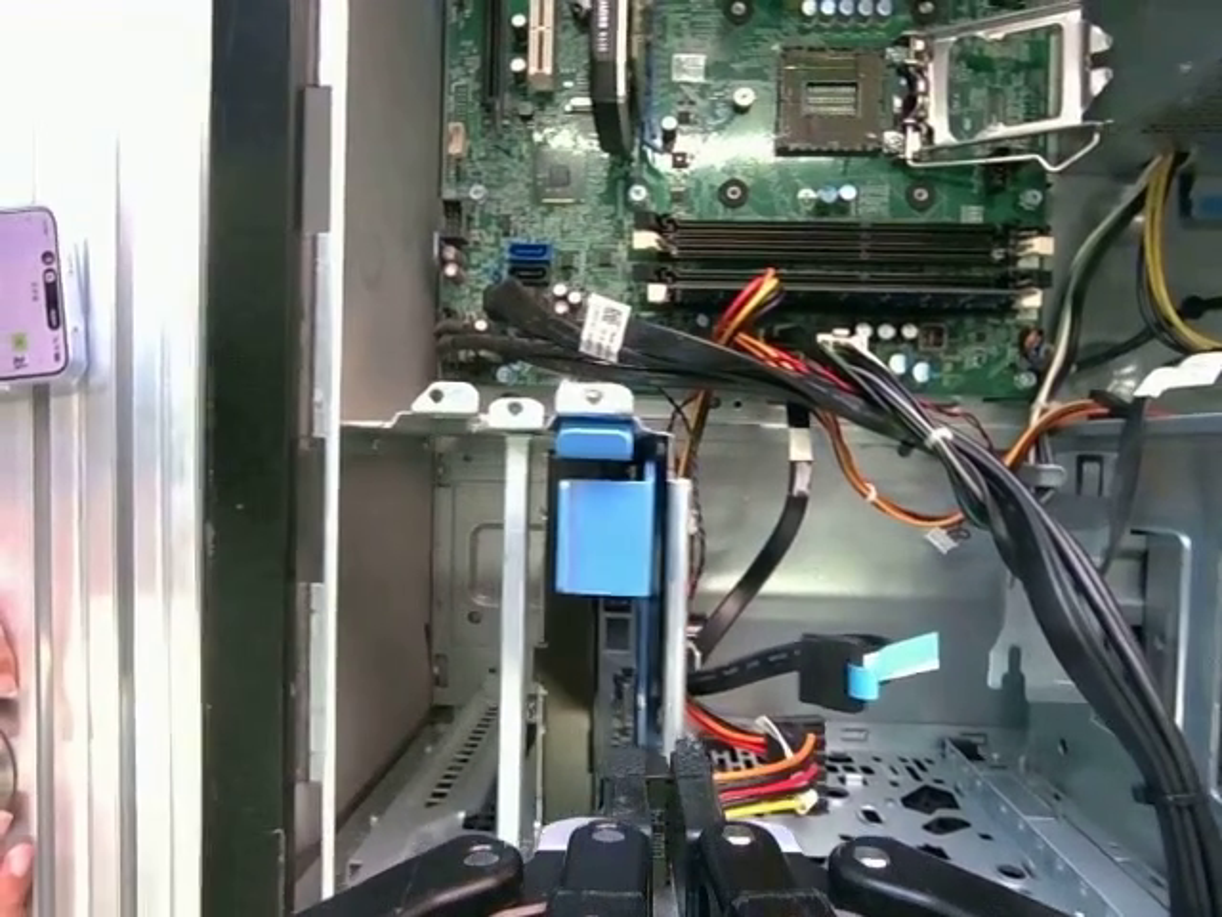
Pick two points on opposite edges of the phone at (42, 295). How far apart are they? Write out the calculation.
True span ≈ 7.6 cm
Edges: (42, 209), (42, 383)
Apparent span = 383 − 209 = 174 px
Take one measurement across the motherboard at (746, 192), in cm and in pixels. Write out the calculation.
True span ≈ 24.3 cm
Edges: (443, 185), (1046, 200)
Apparent span = √((1046 − 443)² + (200 − 185)²) = 603 px
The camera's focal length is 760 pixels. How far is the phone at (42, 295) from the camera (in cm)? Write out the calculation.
Distance from the camera = focal length × true span ÷ apparent span = 760 × 7.6 ÷ 174 = 33.2 cm
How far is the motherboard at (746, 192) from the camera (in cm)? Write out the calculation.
Distance from the camera = focal length × true span ÷ apparent span = 760 × 24.3 ÷ 603 = 30.6 cm
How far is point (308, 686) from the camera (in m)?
0.165
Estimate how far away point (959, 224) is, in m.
0.297
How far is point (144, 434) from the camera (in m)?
0.341
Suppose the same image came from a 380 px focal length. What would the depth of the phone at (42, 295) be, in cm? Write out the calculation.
Distance from the camera = focal length × true span ÷ apparent span = 380 × 7.6 ÷ 174 = 16.6 cm
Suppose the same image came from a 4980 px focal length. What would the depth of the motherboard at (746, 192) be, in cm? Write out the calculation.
Distance from the camera = focal length × true span ÷ apparent span = 4980 × 24.3 ÷ 603 = 200.7 cm
